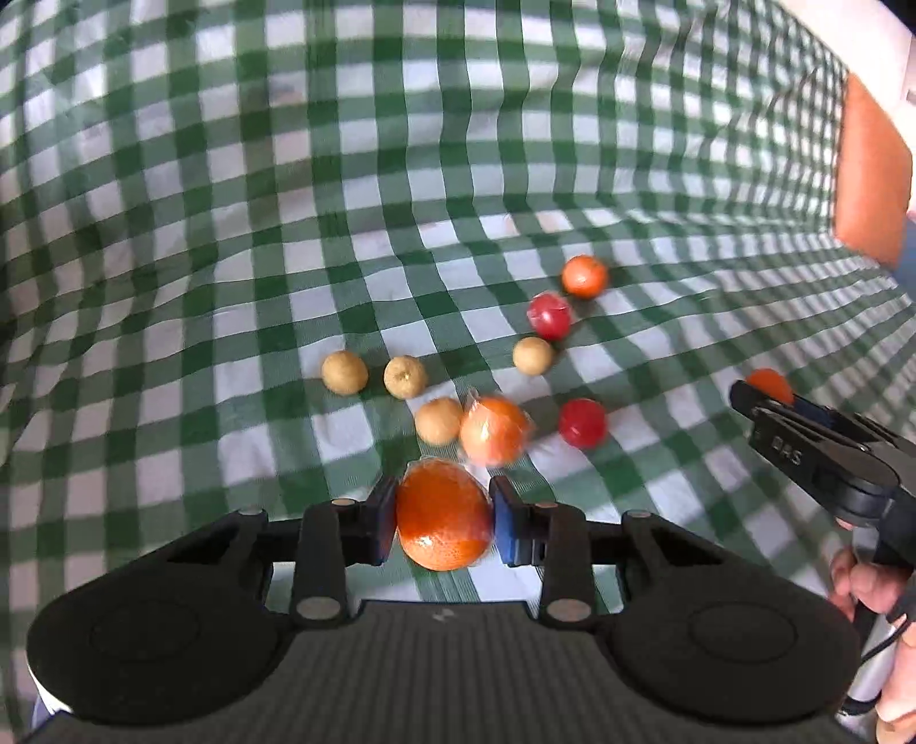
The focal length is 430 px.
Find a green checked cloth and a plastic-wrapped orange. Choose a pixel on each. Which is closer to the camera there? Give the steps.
Green checked cloth: pixel (230, 228), depth ≈ 31.4 cm
Plastic-wrapped orange: pixel (443, 516), depth ≈ 12.5 cm
Comparison: 12.5 < 31.4
Closer: plastic-wrapped orange
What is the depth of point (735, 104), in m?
0.39
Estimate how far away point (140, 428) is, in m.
0.22
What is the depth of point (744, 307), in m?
0.35
